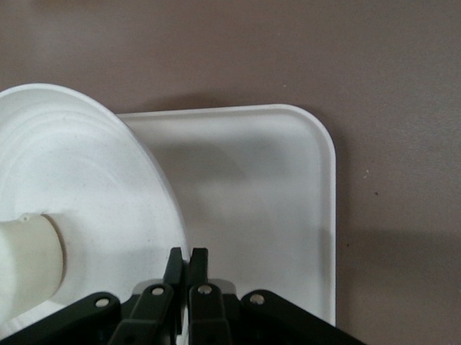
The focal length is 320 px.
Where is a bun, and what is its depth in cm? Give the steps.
Pixel: (15, 266)
Edge pixels: (2, 221), (23, 312)
Span in pixels = √((23 − 2)² + (312 − 221)²) = 93 px
True span ≈ 6.0 cm
Depth = focal length × true span / span in pixels = 320 × 6.0 / 93 = 20.6 cm
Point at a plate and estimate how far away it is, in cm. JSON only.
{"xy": [70, 158], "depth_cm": 21.8}
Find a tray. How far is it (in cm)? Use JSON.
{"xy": [273, 199], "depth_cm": 20.6}
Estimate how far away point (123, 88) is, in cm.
26.0
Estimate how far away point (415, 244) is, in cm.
17.9
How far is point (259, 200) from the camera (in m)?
0.210
